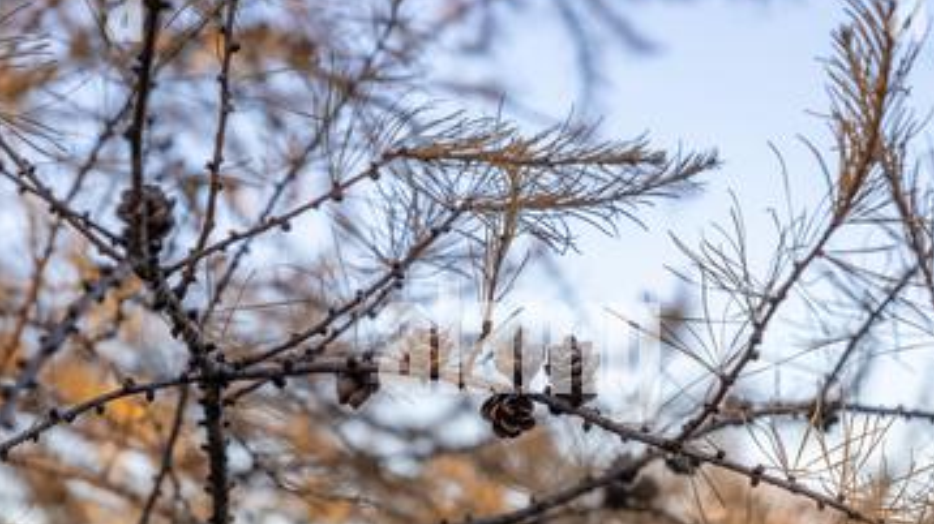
the small pine cone at x=572, y=371 range from camera (centimeters): 67.7
the small pine cone at x=572, y=371 breadth (centimeters): 1.5
